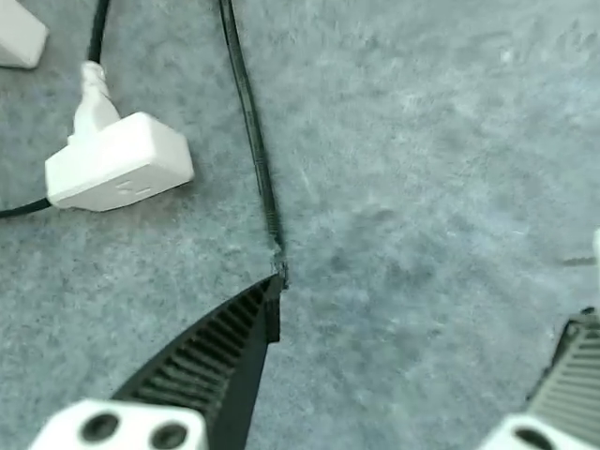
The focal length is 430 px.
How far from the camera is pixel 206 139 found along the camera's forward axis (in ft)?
0.62

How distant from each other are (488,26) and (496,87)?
0.02 m

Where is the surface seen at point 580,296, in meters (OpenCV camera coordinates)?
(0.109, 0.029, 0.161)

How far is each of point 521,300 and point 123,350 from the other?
16.8 cm

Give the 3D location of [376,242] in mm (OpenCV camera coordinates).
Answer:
(34, 9, 172)

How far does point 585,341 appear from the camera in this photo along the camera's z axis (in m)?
0.09

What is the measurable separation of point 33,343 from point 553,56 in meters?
0.25

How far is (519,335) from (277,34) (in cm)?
15.5

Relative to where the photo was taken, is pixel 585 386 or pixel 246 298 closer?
pixel 585 386

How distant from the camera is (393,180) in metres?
0.17

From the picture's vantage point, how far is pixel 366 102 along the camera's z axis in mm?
175

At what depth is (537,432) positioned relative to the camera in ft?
0.23

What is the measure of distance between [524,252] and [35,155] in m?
0.22

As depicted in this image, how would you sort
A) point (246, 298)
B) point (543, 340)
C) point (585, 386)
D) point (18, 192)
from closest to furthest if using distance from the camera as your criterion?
point (585, 386), point (246, 298), point (543, 340), point (18, 192)

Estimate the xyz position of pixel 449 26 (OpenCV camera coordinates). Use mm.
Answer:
(62, -77, 170)

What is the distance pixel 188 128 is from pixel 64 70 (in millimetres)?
69

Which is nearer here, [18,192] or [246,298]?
[246,298]

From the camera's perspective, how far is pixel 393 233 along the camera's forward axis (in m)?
0.17

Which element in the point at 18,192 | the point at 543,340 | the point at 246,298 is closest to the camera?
the point at 246,298

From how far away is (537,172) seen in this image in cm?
16.4

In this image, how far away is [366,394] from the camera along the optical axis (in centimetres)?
17.2

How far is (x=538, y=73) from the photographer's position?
0.17 meters

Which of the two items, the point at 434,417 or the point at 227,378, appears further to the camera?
the point at 434,417
